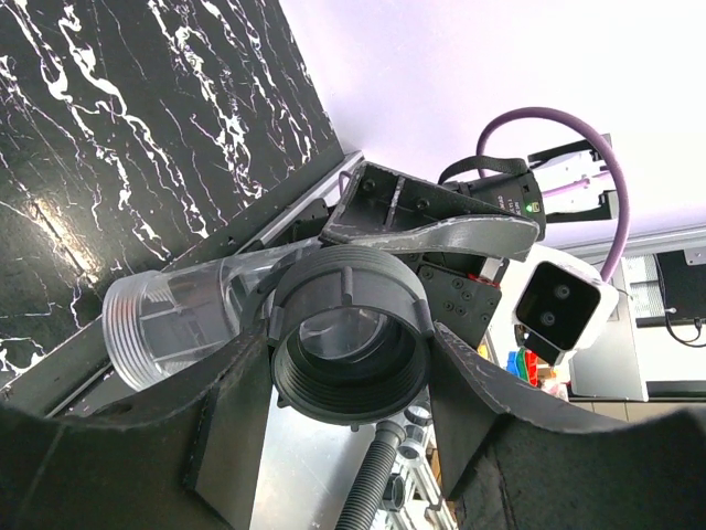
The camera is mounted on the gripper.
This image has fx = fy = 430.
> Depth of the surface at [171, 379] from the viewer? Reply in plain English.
Along the camera's viewing axis, the surface at [171, 379] is 8.8 centimeters out.
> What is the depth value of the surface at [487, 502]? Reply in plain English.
The surface at [487, 502] sits 7.9 centimeters from the camera.
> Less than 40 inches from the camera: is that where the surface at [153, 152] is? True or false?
True.
